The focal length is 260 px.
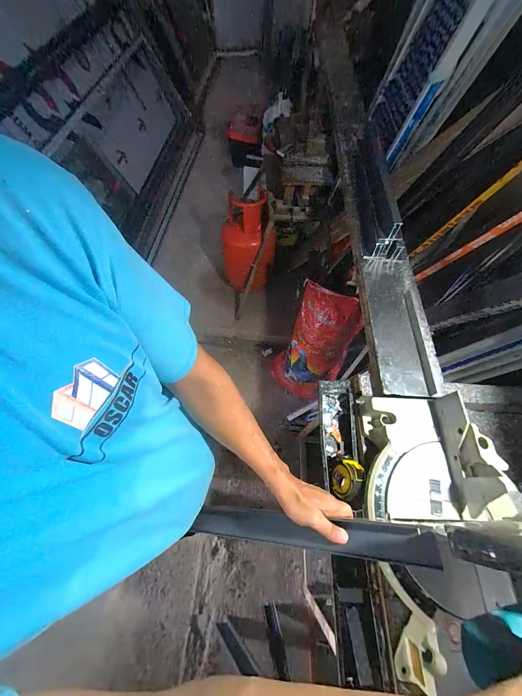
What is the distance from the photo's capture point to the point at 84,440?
21.1 centimetres

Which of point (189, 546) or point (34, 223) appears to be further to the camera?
point (189, 546)

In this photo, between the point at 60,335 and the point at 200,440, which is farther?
the point at 200,440

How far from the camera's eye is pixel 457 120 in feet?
2.929

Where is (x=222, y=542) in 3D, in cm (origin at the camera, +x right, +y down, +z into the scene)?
(-17.4, 87.7, 118.5)

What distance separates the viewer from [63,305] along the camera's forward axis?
0.602ft

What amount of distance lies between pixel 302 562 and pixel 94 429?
51.33 inches

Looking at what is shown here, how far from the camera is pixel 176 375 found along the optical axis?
333mm

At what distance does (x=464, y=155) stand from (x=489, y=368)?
1.977 ft

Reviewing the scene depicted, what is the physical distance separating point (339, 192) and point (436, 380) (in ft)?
3.507

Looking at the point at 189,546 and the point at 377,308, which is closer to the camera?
the point at 377,308

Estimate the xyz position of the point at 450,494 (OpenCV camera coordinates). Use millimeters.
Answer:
(356, 275, 495)

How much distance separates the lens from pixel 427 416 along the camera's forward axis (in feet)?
1.871

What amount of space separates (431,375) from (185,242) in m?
1.555

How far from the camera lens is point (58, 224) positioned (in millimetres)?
171

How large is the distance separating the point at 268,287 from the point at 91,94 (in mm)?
1184

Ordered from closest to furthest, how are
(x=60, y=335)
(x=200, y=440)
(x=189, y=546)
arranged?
(x=60, y=335) → (x=200, y=440) → (x=189, y=546)

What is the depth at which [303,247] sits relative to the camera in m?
1.494

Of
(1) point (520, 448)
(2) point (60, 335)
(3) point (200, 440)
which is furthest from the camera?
(1) point (520, 448)

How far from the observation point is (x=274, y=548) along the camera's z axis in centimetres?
117.5

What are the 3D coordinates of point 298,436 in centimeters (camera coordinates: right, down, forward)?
(19.1, 45.2, 134.8)

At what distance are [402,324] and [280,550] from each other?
1.130 meters

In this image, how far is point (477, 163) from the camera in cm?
77.7
